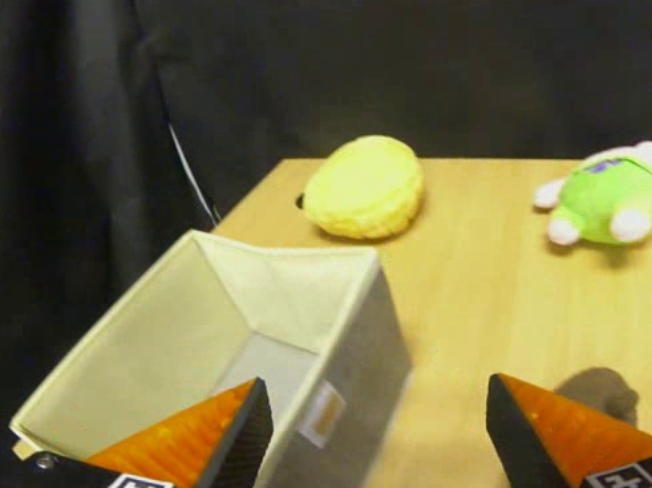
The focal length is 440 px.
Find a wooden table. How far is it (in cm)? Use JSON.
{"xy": [495, 320], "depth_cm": 42.2}
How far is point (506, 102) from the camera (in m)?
0.723
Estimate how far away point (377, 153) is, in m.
0.573
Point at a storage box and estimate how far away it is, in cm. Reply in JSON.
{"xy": [237, 346], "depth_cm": 41.5}
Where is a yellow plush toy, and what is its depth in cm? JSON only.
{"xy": [364, 187], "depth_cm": 53.2}
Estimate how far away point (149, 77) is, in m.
0.888
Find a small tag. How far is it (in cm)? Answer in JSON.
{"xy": [320, 413], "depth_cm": 22.1}
